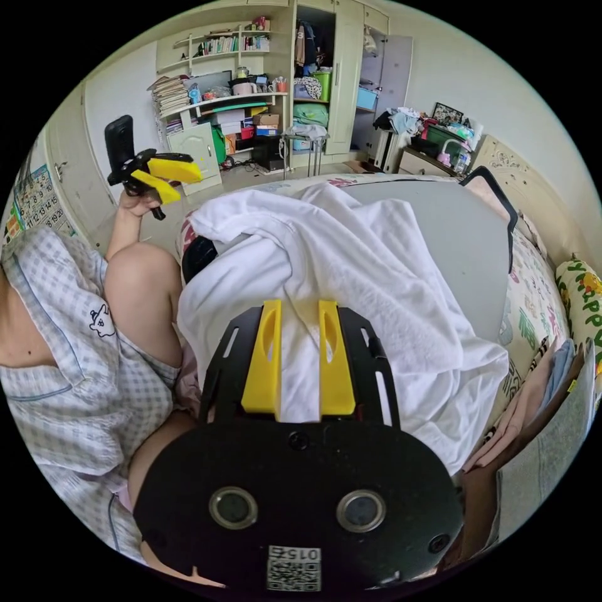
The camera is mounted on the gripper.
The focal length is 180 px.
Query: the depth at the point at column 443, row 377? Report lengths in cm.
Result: Approximately 15.9 centimeters
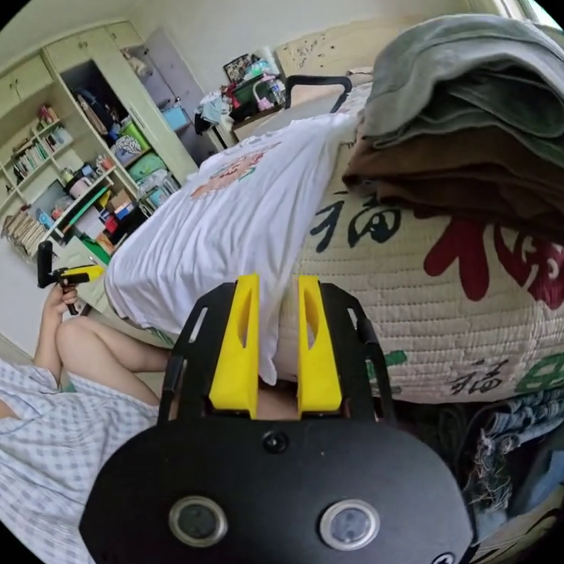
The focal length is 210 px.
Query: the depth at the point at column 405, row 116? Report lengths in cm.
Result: Approximately 14.1 centimeters
